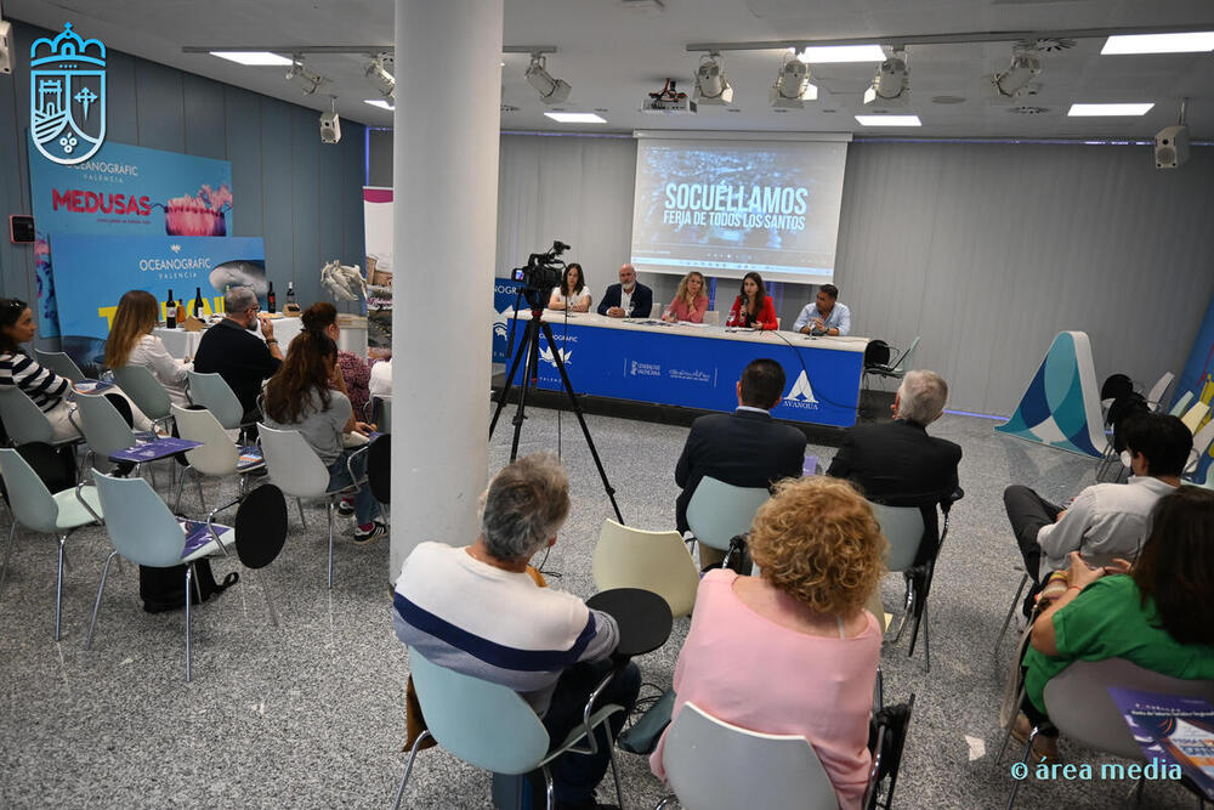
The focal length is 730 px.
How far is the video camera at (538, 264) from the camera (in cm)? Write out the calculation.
Edge pixels: (523, 288), (569, 245)
Physical span ≈ 34.4 cm
Apparent span = sqrt((569 - 523)^2 + (288 - 245)^2) = 63 px
Distance from the camera = focal length * physical span / apparent span = 730 * 34.4 / 63 = 398.6 cm
